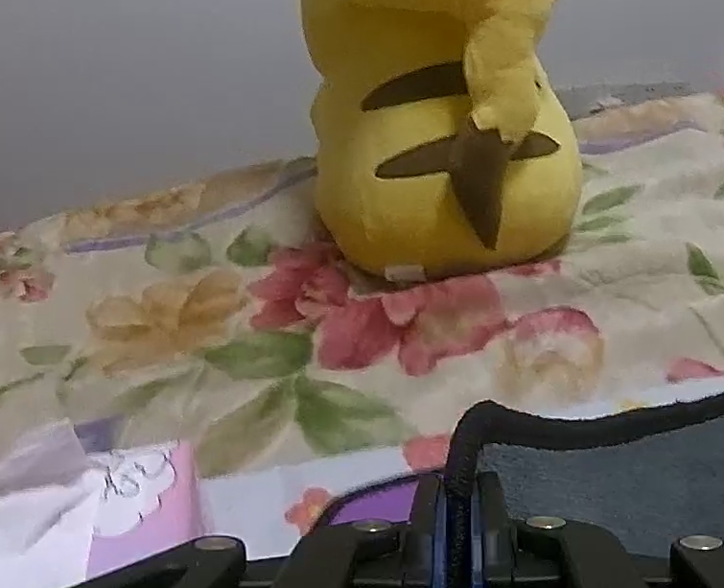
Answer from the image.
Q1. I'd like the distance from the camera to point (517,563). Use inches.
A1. 3.9

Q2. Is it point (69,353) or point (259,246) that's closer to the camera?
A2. point (69,353)

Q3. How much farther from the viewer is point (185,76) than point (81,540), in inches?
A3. 47.0

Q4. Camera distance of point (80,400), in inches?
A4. 20.1

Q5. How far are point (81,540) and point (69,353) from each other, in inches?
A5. 13.1

